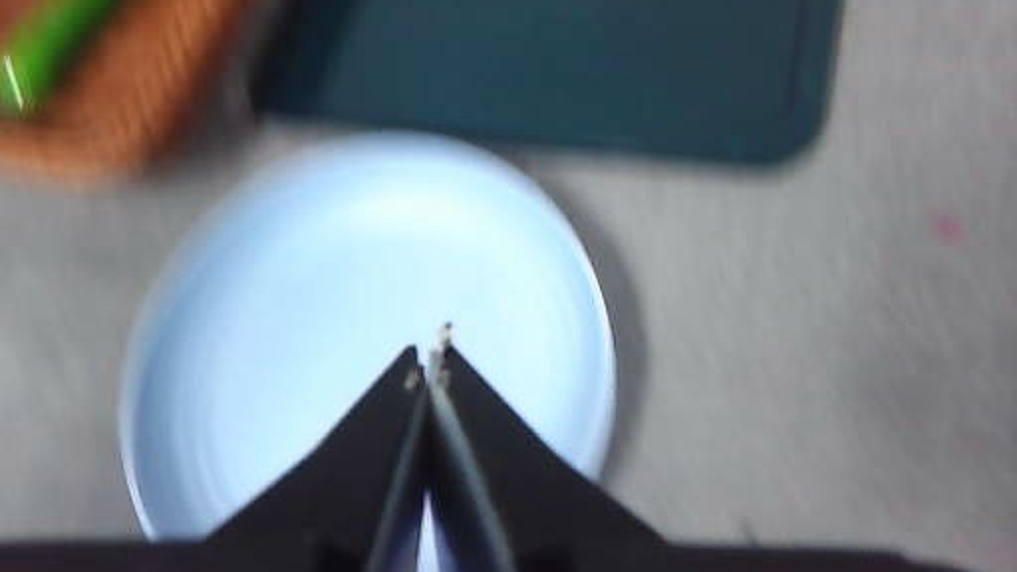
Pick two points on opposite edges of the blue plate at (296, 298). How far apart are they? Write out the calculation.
Physical span ≈ 20.2 cm
Opposite edges: (125, 358), (601, 290)
Span in the image = √((601 − 125)² + (358 − 290)²) = 481 px
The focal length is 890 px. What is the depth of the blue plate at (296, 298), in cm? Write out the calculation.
Distance = focal length × physical span ÷ span in the image = 890 × 20.2 ÷ 481 = 37.4 cm
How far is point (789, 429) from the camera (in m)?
0.311
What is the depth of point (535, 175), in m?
0.386
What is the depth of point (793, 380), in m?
0.318
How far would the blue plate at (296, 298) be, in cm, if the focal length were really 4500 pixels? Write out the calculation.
Distance = focal length × physical span ÷ span in the image = 4500 × 20.2 ÷ 481 = 189.0 cm
